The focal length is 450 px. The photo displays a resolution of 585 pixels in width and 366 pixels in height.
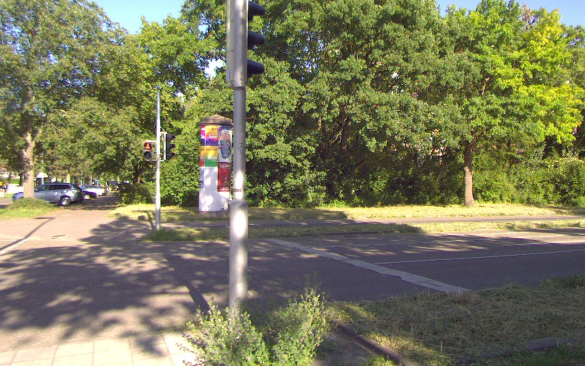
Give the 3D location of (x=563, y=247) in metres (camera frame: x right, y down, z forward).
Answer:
(6.90, 1.58, 11.31)

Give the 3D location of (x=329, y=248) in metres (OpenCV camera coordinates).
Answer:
(0.93, 1.57, 11.20)

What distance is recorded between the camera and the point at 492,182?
113 feet

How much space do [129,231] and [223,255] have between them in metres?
5.90

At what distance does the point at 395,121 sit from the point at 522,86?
9.01m

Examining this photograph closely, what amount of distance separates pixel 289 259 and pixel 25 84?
63.9 feet

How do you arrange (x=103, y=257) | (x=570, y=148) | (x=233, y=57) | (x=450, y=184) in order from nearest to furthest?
1. (x=233, y=57)
2. (x=103, y=257)
3. (x=450, y=184)
4. (x=570, y=148)

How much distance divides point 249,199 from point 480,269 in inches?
751

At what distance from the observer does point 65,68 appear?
22419mm

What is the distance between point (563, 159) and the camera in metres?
34.4

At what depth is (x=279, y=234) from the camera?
1478 cm

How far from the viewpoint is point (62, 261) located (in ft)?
29.3

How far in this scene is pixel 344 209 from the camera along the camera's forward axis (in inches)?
848

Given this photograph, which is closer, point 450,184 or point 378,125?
point 378,125

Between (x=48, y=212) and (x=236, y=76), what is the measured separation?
20115mm

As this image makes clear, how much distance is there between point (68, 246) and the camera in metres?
10.9

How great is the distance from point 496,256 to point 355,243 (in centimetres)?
359

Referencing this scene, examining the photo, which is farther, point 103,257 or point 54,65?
point 54,65

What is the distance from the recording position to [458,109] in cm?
2266

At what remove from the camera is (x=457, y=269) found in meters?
7.98

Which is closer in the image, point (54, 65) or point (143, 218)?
point (143, 218)

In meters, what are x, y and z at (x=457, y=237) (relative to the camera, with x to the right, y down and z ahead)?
(5.10, 1.62, 13.80)

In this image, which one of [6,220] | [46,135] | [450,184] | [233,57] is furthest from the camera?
[450,184]
